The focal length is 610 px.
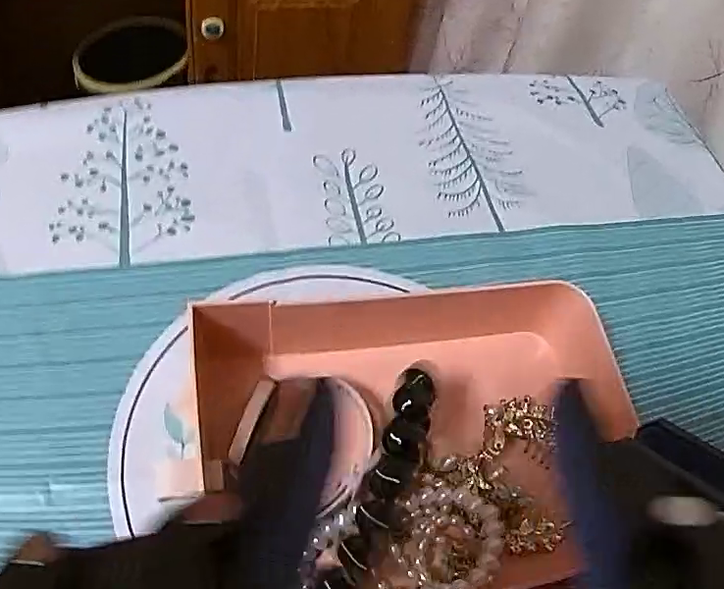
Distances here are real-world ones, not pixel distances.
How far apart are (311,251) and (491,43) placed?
0.493 meters

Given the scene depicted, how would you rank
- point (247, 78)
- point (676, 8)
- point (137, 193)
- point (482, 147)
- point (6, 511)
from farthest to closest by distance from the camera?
point (247, 78)
point (676, 8)
point (482, 147)
point (137, 193)
point (6, 511)

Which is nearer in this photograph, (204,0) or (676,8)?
(676,8)

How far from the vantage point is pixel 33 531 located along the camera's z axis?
22.1cm

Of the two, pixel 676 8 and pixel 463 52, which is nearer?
pixel 676 8

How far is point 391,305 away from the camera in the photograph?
25.7 centimetres

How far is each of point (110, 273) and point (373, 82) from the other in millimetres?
217

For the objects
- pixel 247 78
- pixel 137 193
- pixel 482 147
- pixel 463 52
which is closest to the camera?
pixel 137 193

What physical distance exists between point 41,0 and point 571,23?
89.4 centimetres

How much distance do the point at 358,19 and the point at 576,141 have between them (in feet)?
1.834

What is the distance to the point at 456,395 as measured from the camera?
279 mm

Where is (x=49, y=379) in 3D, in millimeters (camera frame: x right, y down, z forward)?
(-150, 42, 259)

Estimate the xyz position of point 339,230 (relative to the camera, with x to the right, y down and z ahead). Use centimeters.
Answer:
(-1.2, -3.4, 32.5)

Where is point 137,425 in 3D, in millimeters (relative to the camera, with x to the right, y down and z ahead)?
(-101, 60, 255)

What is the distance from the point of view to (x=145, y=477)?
243 millimetres

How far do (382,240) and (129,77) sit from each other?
0.882 m

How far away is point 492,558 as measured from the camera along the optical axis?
8.53 inches

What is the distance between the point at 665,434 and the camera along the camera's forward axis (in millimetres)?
175

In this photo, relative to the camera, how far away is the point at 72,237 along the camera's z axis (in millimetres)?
301

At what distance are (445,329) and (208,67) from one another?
730 mm

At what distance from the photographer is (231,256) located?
307mm

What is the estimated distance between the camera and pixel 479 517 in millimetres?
233

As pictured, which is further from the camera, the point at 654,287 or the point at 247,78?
the point at 247,78
